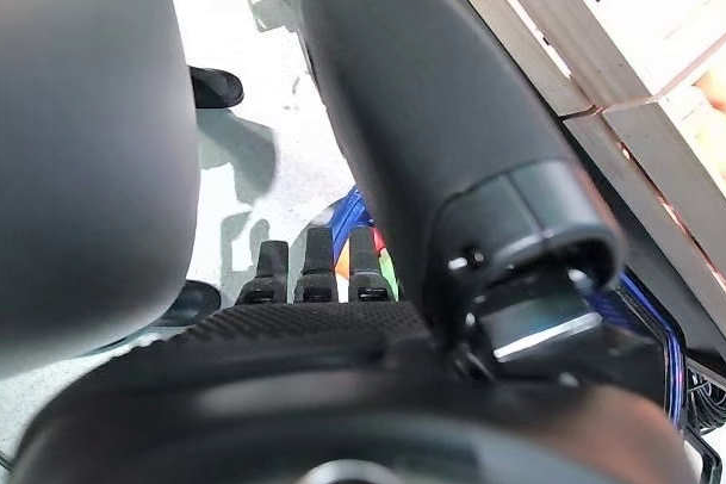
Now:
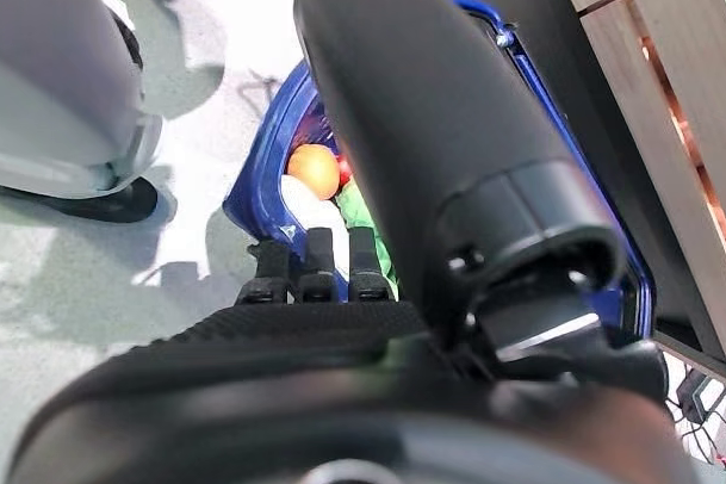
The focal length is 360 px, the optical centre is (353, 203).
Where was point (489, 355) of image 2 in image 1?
on the gripper
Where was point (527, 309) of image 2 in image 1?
on the gripper
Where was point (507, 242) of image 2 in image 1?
on the gripper
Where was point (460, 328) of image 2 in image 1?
on the gripper
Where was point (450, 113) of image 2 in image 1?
on the gripper
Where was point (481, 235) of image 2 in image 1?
on the gripper
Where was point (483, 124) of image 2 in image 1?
on the gripper
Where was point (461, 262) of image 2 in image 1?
on the gripper
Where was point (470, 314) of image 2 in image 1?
on the gripper
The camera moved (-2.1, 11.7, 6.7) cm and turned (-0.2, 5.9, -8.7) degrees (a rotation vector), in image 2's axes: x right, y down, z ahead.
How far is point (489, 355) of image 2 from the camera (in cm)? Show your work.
Same point in image 1: it moves with the camera, so can't triangulate
Depth: about 5.4 cm
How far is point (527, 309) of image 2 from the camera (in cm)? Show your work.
Same point in image 1: it moves with the camera, so can't triangulate
Depth: about 5.4 cm
